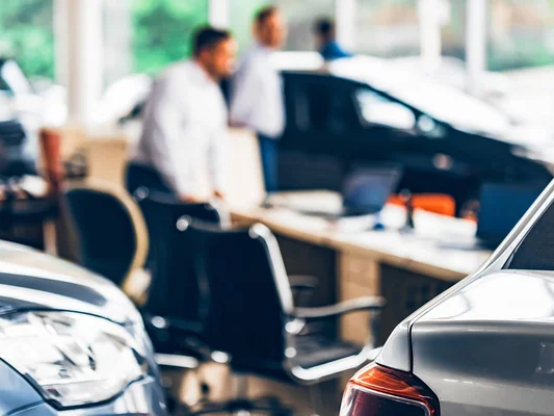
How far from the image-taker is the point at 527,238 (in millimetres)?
2321

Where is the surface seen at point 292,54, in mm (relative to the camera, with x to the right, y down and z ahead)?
(199, -1955, 17965)

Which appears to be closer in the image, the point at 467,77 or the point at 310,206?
the point at 310,206

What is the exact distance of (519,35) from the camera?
1656 cm

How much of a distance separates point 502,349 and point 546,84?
1475 centimetres

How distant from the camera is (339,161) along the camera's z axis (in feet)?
35.7

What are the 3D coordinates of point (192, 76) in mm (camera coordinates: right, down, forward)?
(-432, -675, 7234)

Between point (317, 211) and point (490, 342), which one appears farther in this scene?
point (317, 211)

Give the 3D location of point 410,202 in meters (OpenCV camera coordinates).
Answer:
(0.56, -0.02, 5.98)

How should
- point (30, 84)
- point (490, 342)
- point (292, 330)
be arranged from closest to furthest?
point (490, 342) → point (292, 330) → point (30, 84)

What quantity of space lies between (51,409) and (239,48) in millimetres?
15809

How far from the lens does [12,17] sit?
17.7 metres

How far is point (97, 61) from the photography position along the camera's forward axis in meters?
17.5

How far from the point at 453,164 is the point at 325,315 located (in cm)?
528

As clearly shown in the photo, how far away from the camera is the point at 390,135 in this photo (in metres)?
10.6

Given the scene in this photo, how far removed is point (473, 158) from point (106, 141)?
2.54m

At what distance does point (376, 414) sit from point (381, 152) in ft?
28.8

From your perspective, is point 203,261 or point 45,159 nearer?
point 203,261

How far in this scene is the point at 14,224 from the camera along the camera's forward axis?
9319mm

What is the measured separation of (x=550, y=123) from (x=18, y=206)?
7.40 m

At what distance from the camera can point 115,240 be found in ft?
19.8

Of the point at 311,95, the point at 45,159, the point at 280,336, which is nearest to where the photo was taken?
the point at 280,336

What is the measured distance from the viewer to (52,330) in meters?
2.89
